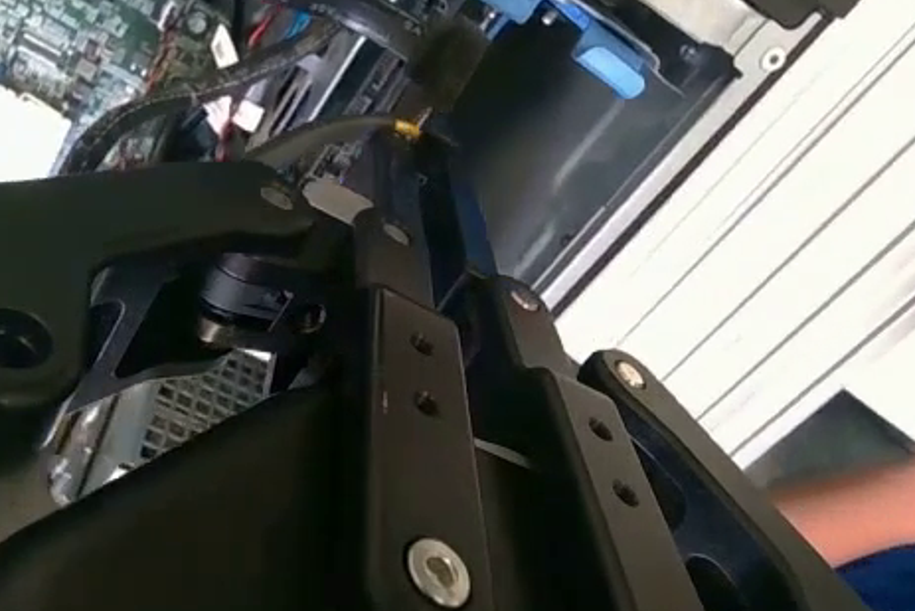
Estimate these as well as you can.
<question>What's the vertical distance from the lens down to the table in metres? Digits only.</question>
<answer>0.306</answer>
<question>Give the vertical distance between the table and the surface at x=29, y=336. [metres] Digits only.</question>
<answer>0.249</answer>
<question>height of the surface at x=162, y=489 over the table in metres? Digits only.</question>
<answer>0.259</answer>
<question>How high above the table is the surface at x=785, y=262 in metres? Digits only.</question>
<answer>0.000</answer>
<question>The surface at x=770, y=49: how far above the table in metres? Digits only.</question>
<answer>0.157</answer>
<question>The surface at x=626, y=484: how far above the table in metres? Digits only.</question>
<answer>0.250</answer>
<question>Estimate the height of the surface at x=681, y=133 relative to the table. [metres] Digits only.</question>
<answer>0.153</answer>
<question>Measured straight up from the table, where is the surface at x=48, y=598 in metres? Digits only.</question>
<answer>0.272</answer>
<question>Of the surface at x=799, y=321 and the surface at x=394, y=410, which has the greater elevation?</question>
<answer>surface at x=394, y=410</answer>
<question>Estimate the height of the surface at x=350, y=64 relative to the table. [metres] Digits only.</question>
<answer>0.130</answer>
